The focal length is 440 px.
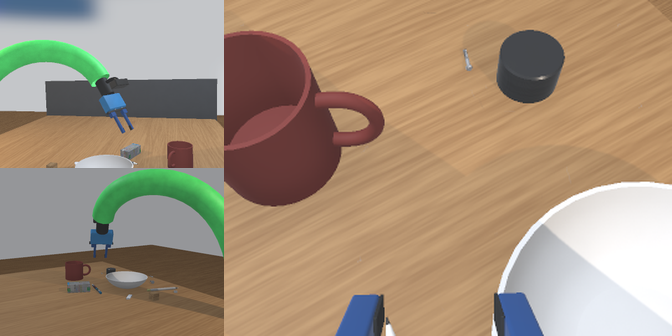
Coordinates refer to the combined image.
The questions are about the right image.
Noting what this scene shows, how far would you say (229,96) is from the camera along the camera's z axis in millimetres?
297

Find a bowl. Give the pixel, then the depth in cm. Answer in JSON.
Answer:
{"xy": [646, 302], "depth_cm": 26.1}

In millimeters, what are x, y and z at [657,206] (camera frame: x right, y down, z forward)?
(125, 23, 260)

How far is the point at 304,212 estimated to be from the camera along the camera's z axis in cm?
29.4

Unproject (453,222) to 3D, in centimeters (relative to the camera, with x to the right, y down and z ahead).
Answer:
(0.4, 3.6, 29.0)

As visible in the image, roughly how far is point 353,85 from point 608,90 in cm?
19.8

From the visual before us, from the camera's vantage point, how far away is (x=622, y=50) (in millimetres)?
356

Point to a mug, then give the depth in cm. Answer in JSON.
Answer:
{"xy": [253, 102], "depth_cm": 31.5}

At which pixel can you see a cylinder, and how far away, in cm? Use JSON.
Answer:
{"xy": [529, 66], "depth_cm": 31.0}

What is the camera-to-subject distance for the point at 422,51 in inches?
14.06

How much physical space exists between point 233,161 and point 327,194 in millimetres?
74

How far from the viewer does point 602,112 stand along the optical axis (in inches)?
12.93

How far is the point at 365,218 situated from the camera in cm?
29.2

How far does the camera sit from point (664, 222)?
0.263m

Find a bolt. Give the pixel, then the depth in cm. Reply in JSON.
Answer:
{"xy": [467, 61], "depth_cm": 34.7}

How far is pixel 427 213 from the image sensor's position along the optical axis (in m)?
0.293
